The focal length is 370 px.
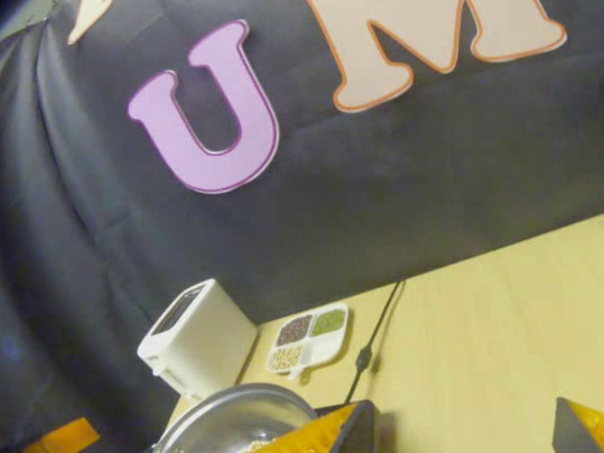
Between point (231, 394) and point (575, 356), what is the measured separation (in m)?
0.43

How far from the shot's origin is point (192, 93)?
571mm

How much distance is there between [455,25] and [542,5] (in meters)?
0.14

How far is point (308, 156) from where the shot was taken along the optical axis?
22.23 inches

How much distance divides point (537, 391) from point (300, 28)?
0.63 metres

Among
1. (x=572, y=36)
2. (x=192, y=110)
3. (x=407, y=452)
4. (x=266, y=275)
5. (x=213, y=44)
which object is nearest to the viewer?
(x=407, y=452)

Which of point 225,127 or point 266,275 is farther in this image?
point 266,275

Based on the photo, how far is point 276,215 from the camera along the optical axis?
0.63 meters

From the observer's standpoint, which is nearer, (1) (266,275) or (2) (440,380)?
(2) (440,380)

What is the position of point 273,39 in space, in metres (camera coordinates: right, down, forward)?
(-0.077, -0.320, 0.493)

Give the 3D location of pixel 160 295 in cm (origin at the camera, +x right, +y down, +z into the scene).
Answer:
(-35.3, 16.3, 80.2)

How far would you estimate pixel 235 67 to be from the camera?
1.732 ft

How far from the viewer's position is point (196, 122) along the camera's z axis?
0.59 metres

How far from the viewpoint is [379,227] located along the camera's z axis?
595 mm

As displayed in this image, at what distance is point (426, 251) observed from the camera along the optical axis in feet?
1.95

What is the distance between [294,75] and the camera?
51.0 cm

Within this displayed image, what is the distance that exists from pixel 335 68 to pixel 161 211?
1.462 ft

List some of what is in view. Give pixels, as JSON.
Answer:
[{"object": "dark cord", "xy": [366, 351]}]
